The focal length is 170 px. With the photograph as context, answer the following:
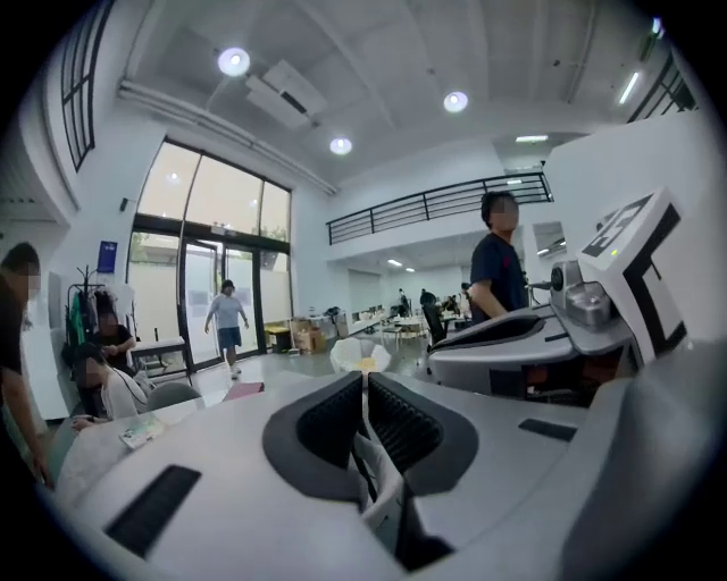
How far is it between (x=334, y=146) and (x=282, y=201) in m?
2.014

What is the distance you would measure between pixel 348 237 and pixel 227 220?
3.104m

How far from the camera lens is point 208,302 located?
2.550 meters

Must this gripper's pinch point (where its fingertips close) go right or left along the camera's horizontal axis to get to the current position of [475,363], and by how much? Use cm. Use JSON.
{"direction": "right", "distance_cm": 5.8}

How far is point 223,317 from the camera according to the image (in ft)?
8.139

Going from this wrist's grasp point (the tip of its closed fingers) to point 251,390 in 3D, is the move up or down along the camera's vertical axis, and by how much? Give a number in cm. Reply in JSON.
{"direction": "down", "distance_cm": 42.5}

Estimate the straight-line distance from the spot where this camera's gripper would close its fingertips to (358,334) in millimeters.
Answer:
5916

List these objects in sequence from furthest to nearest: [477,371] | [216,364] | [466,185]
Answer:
[466,185], [216,364], [477,371]

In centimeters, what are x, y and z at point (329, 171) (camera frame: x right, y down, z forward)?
(-118.8, -379.8, 492.0)

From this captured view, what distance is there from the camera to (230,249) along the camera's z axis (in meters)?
2.979

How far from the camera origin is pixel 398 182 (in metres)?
4.259

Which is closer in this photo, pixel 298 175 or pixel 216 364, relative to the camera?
pixel 216 364

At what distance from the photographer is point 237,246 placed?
313.1cm

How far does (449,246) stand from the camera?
439.1cm

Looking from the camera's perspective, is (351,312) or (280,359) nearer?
(280,359)

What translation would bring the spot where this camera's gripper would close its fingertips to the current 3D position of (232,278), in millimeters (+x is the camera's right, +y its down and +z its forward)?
(-2766, -242, 2894)

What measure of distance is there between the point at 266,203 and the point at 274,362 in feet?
12.242

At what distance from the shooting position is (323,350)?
3.696 meters

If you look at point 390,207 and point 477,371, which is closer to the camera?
point 477,371

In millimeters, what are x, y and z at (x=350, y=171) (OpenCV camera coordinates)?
(-518, -3779, 4945)

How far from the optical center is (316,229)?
473.0 cm

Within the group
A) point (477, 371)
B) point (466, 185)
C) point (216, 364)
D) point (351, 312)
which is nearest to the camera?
point (477, 371)

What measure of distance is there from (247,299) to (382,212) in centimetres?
395.1

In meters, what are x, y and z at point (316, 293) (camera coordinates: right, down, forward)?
(-1.360, 0.153, 4.551)

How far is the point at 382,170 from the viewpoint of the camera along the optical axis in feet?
14.822

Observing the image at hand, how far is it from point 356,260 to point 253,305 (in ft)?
10.791

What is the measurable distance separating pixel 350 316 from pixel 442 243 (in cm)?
363.2
